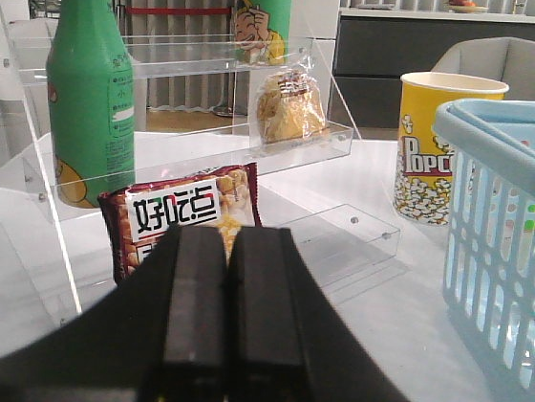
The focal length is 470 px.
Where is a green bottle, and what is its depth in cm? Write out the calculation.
Pixel: (92, 88)
Edges: (47, 77), (133, 73)
Size in the image = sqrt((133 - 47)^2 + (77 - 73)^2) = 86 px
True size ≈ 6.4 cm
Depth = focal length * true size / size in the image = 470 * 6.4 / 86 = 35.0 cm
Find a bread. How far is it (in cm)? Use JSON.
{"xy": [288, 107], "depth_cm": 50.7}
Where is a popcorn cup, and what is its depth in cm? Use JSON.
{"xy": [439, 149], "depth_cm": 57.0}
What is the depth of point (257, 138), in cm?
53.1
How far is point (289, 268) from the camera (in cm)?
9.6
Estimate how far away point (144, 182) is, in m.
0.372
